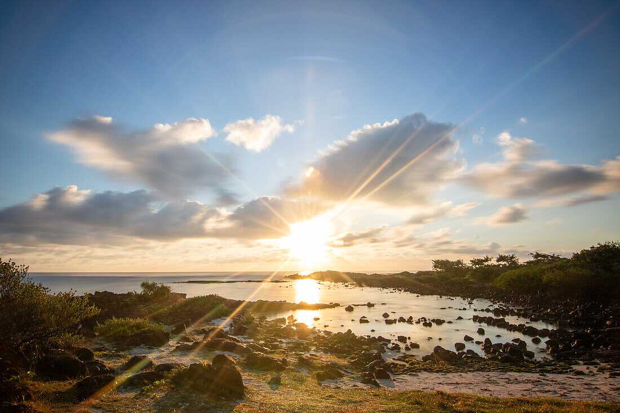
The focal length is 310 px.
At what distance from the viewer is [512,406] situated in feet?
43.1

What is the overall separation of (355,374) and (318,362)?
2.82 m

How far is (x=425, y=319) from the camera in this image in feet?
135

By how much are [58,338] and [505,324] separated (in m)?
41.4

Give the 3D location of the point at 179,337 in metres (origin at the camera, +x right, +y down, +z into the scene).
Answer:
(-10.85, 10.92, 25.47)

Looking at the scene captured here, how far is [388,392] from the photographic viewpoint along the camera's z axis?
648 inches

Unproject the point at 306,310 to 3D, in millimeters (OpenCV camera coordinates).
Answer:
(-567, 18984, 56062)

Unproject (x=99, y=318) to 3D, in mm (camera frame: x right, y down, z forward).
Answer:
(-20331, 10832, 29578)

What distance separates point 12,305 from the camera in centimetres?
1362

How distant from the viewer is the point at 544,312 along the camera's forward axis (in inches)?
1688

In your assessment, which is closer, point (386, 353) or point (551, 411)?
point (551, 411)

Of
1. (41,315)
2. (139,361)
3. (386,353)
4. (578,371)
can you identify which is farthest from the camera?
(386,353)

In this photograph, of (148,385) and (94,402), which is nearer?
(94,402)

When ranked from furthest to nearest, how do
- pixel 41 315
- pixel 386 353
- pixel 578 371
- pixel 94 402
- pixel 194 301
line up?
pixel 194 301, pixel 386 353, pixel 578 371, pixel 41 315, pixel 94 402

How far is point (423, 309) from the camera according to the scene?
5516 centimetres

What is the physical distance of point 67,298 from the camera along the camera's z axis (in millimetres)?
16000

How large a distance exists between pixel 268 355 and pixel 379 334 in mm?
15551

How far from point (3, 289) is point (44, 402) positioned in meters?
6.26

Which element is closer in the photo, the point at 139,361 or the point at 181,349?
the point at 139,361

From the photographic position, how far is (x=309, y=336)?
107 feet

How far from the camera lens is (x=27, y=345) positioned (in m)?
14.3

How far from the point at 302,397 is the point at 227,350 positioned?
971cm

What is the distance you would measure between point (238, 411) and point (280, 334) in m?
20.8
